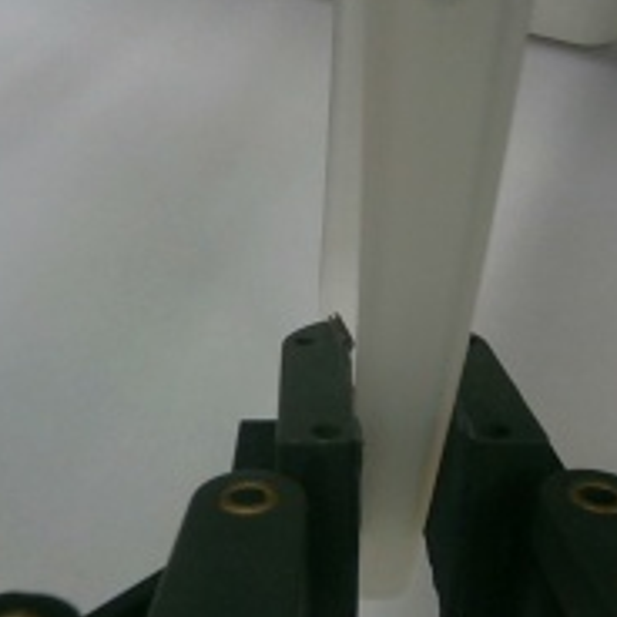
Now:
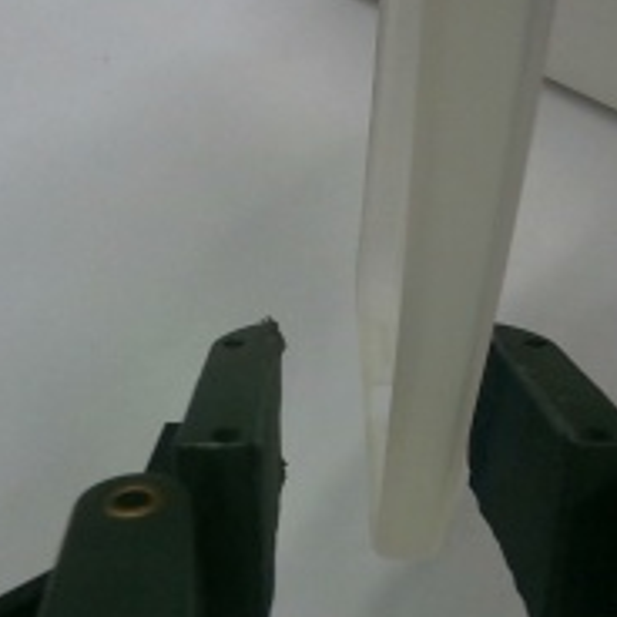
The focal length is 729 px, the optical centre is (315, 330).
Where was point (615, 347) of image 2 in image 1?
hidden
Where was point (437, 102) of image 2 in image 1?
moved
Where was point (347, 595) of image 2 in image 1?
hidden
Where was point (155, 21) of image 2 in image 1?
out of view
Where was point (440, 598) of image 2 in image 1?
hidden
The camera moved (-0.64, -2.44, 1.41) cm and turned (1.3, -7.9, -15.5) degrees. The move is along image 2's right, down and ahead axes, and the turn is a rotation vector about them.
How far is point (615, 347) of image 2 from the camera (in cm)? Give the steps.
In image 1: hidden, so can't triangulate
Estimated depth ≈ 21.2 cm
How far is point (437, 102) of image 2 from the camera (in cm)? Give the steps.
In image 1: it moved, so can't triangulate
Estimated depth ≈ 6.1 cm
